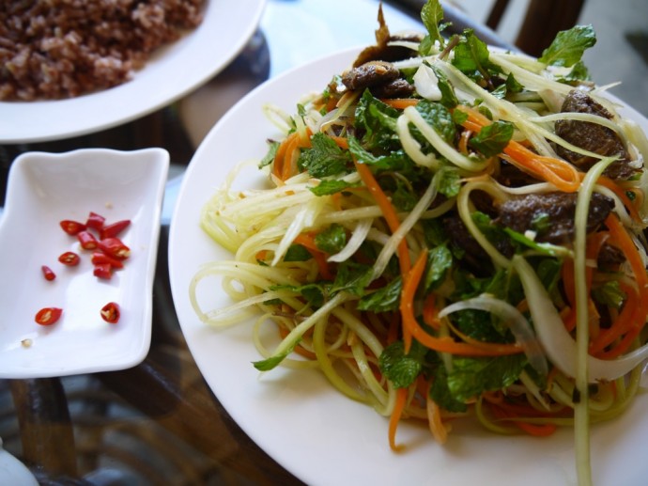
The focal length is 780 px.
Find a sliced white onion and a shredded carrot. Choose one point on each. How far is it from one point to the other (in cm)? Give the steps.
Sliced white onion: pixel (508, 321), depth ~ 28.3 cm
Shredded carrot: pixel (391, 224), depth ~ 30.1 cm
Gap in the image plane ~ 5.4 cm
Depth gap = 30.1 - 28.3 = 1.8 cm
Distance = sqrt(gap in the image plane**2 + depth gap**2) = sqrt(5.4**2 + 1.8**2) = 5.7 cm
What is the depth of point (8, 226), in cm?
36.0
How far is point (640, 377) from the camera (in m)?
0.31
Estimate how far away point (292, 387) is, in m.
0.30
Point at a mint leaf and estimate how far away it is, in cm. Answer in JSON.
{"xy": [483, 374], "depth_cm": 28.3}
